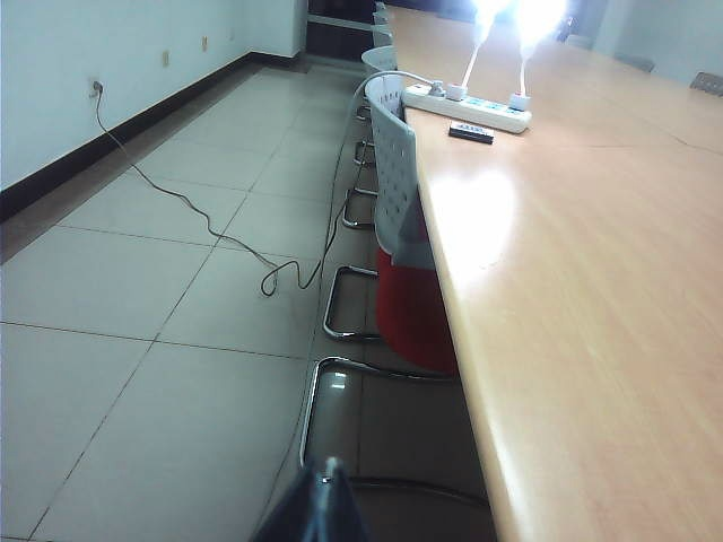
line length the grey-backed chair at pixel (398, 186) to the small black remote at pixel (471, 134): 255 mm
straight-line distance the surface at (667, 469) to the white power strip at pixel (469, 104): 897 mm
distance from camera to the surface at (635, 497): 277 mm
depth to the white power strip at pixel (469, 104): 1064 mm
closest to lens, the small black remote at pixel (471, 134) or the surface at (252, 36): The small black remote at pixel (471, 134)
